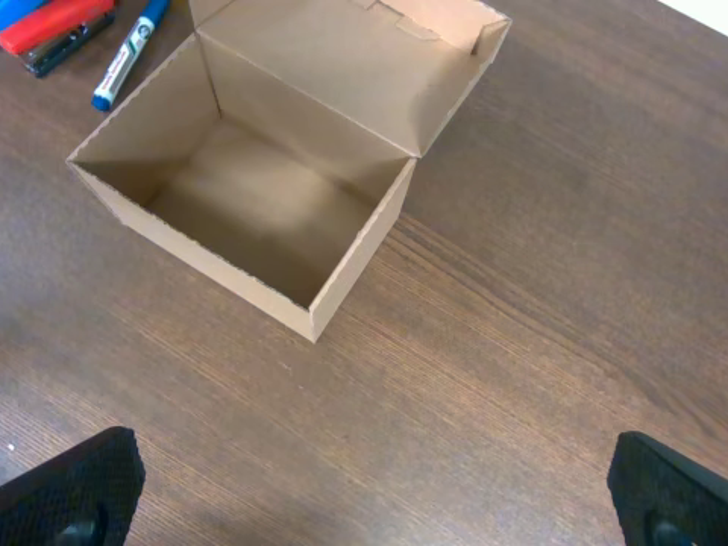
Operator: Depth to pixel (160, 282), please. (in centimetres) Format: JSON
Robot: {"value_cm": 40.6}
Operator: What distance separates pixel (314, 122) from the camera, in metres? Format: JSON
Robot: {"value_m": 0.376}
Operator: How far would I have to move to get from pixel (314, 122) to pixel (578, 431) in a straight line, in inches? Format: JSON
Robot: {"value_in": 12.7}
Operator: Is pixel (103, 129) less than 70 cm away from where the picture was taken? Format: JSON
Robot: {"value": true}
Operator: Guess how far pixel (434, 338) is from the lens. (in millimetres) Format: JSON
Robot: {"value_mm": 408}
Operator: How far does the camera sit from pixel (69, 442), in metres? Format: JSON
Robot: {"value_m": 0.367}
